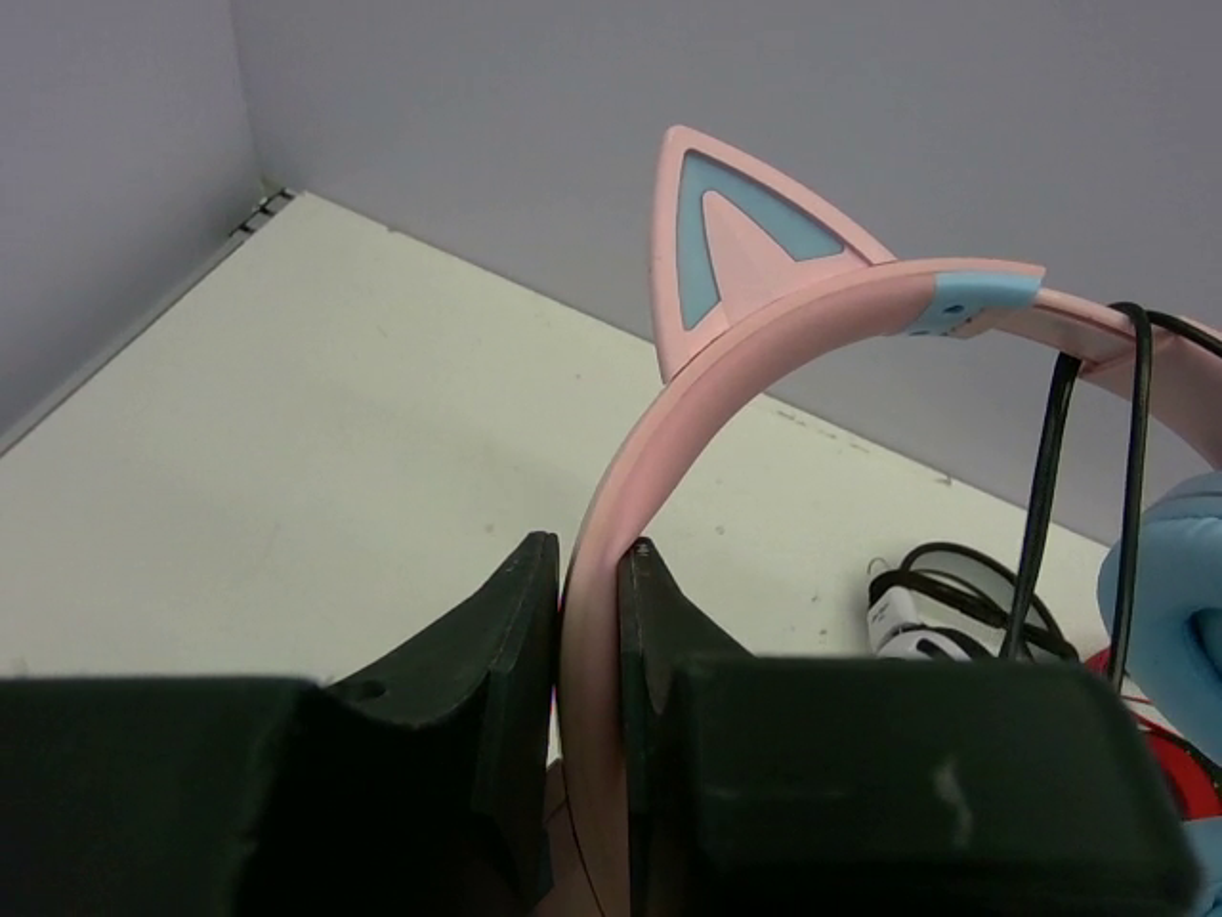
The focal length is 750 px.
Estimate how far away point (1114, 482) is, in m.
0.625
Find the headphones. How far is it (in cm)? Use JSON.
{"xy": [770, 281], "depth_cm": 14.5}
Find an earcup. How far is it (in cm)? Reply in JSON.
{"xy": [1177, 610], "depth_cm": 16.9}
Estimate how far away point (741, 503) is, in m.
0.606
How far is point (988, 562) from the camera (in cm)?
58.9
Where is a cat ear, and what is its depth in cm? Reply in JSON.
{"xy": [745, 237], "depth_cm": 14.7}
